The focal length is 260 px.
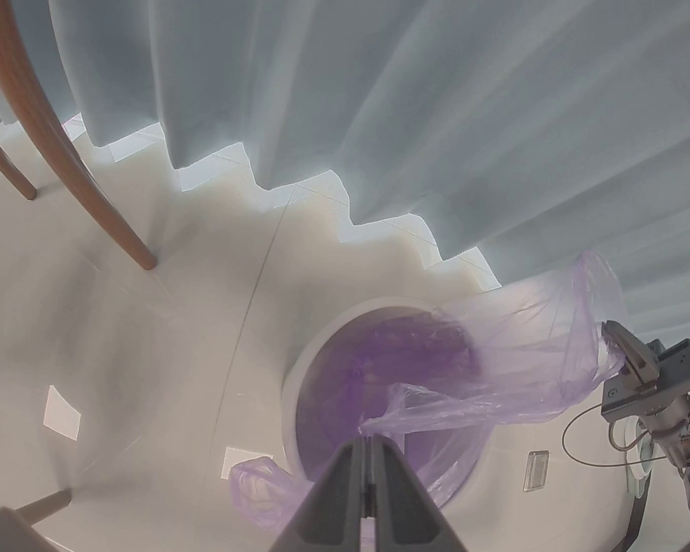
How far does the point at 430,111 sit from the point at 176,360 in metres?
0.496

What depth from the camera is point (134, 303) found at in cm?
35.9

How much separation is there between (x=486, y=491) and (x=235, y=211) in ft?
2.677

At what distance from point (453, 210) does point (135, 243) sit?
549 millimetres

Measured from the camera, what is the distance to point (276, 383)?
396mm

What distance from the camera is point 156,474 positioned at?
28.1cm

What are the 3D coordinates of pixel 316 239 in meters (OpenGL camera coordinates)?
(-0.056, 0.071, -0.508)

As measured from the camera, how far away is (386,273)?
1.764ft

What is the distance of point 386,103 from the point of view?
1.145 ft

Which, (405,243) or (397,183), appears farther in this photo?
(405,243)

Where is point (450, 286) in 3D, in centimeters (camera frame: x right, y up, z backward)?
(24.4, -2.1, -58.5)

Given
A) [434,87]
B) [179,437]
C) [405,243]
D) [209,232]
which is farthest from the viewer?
[405,243]

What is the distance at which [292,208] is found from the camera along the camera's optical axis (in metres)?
0.512

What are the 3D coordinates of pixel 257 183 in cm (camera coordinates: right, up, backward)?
(-15.5, 16.5, -44.9)

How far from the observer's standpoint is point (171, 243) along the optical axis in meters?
0.410

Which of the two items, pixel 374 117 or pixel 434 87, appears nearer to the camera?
pixel 434 87

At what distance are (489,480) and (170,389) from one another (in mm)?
690

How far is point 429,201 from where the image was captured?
521 millimetres

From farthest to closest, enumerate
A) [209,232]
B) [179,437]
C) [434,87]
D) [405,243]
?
[405,243], [209,232], [179,437], [434,87]

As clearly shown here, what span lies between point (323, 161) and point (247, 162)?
16.8 cm

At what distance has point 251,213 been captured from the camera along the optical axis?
480 mm

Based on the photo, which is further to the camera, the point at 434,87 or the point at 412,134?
the point at 412,134

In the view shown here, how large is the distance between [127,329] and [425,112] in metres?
0.528
